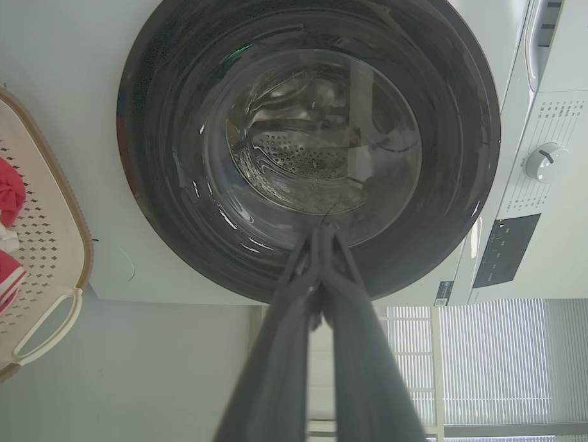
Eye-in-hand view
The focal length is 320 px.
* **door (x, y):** <311, 119>
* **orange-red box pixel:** not in the image
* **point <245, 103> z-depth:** 18 inches
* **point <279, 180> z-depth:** 20 inches
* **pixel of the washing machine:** <55, 86>
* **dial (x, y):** <545, 162>
